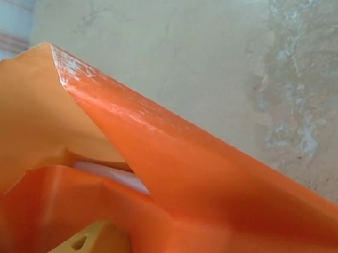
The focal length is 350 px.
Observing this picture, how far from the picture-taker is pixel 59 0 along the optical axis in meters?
0.59

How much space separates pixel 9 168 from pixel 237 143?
0.18 meters

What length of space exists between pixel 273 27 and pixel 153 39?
15.1cm

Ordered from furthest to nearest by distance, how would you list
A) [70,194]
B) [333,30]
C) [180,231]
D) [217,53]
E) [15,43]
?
[15,43]
[217,53]
[333,30]
[70,194]
[180,231]

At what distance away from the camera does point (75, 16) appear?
535mm

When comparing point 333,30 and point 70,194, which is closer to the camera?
point 70,194

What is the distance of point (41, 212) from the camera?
6.67 inches

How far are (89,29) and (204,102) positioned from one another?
0.25 meters

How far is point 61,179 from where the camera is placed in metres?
0.17

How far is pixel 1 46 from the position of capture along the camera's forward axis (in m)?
0.66

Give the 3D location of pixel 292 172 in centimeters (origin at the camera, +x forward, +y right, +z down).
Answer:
(24.2, 8.8, 3.3)

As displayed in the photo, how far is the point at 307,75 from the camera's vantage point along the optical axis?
0.813ft

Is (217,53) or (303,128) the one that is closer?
(303,128)

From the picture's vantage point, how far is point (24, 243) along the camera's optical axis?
0.17 metres

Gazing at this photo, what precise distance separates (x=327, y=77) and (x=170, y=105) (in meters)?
0.16

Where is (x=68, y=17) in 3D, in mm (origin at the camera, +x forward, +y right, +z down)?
(550, -147, -161)

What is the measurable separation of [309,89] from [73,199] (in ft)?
0.58

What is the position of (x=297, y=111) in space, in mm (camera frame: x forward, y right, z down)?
(248, 94, -11)

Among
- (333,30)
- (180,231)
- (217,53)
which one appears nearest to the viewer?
(180,231)

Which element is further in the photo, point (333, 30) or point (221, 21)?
point (221, 21)

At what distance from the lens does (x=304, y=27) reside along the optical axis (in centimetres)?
25.7

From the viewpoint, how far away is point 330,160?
0.22 m

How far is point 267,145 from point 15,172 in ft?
0.57
